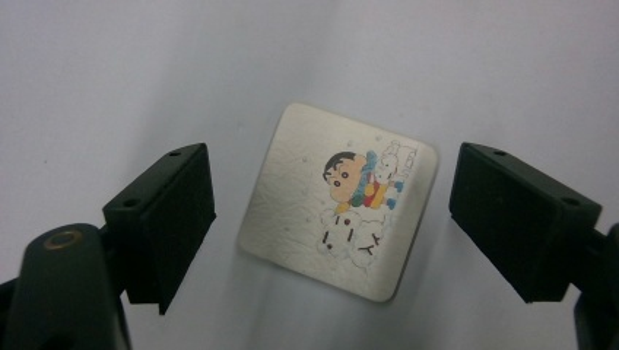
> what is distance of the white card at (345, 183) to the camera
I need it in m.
0.115 m from the camera.
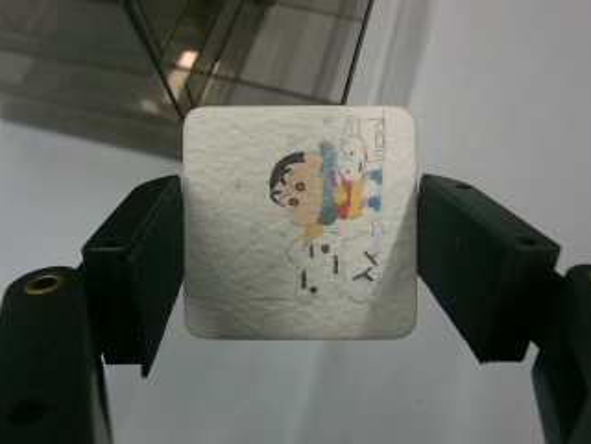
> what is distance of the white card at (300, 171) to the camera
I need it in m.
0.096 m from the camera.
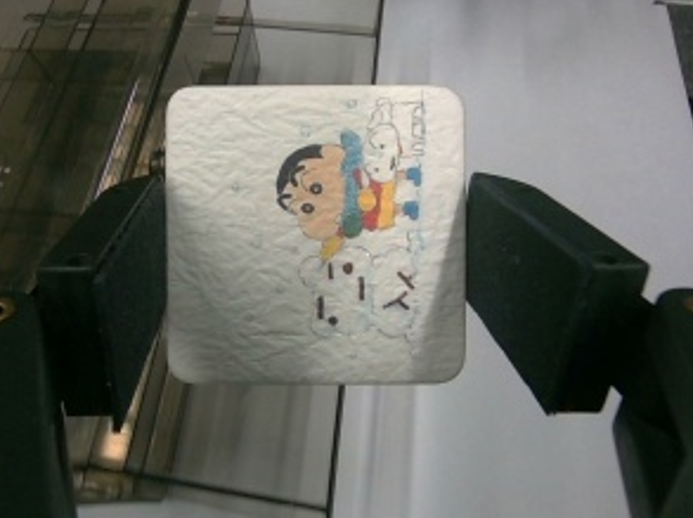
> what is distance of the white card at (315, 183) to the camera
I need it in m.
0.097 m from the camera.
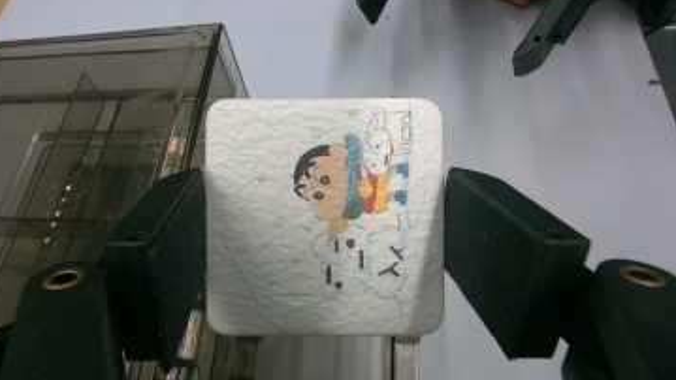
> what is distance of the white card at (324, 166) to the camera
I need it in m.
0.097 m from the camera.
